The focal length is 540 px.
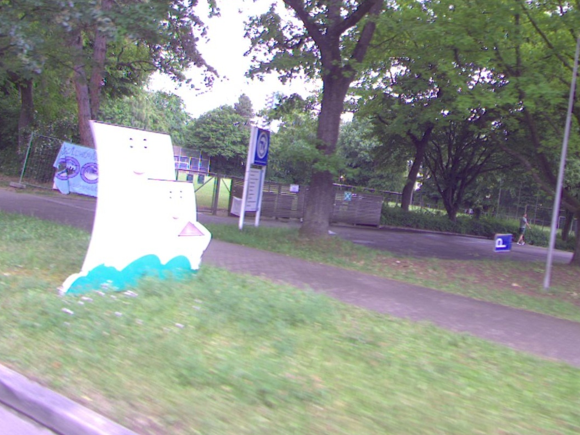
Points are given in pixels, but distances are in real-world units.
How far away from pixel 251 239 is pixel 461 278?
211 inches

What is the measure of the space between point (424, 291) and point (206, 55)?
2030cm

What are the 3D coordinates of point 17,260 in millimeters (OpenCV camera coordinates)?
(-3351, 506, 7568)

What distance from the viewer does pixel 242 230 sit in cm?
1552

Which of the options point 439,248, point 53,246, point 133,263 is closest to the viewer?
point 133,263

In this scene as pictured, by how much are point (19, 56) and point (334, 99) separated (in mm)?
7916

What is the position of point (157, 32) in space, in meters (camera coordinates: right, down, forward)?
(-2.21, -3.05, 9.71)

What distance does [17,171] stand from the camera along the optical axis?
2414 centimetres

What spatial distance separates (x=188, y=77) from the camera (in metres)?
29.1

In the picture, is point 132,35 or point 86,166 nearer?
point 132,35

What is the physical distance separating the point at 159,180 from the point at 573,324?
6.78 meters

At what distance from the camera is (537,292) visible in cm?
1128

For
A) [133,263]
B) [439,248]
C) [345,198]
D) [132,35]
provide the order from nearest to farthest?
[133,263] < [132,35] < [439,248] < [345,198]

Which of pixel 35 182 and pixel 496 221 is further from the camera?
pixel 496 221

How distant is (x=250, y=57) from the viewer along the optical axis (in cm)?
1914

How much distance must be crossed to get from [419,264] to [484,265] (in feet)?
7.93

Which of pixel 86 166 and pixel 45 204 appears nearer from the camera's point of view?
pixel 45 204

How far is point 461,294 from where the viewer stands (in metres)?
10.3

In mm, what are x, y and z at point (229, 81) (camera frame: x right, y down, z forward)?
(-2557, -5703, 24378)

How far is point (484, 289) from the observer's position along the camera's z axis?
10987 mm

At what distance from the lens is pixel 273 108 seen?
90.7 ft

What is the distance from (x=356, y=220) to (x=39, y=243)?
752 inches

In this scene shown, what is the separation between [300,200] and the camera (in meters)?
25.1
